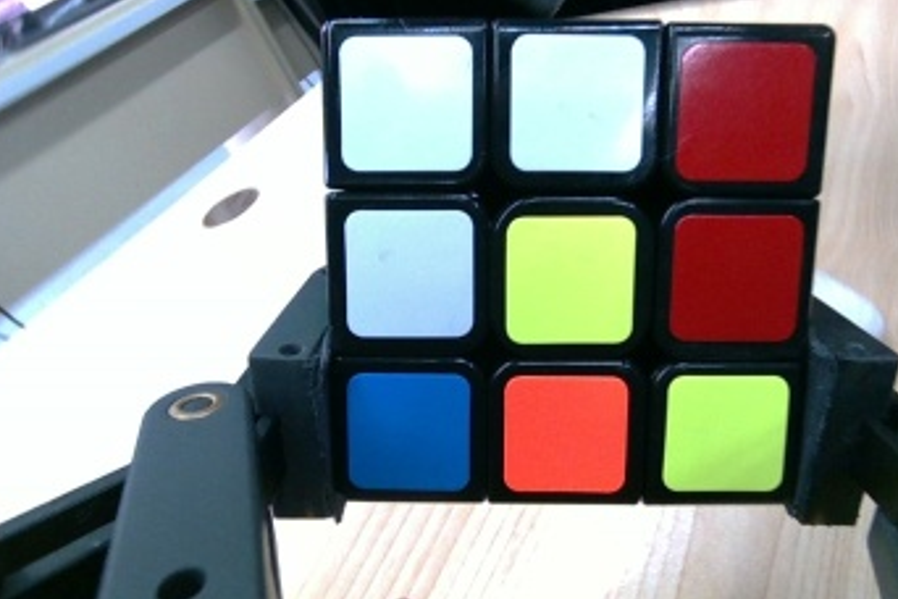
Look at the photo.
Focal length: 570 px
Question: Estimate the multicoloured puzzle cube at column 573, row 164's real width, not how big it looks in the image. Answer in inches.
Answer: Roughly 2.4 in.

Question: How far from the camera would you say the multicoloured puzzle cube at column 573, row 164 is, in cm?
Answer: Roughly 7.0 cm.

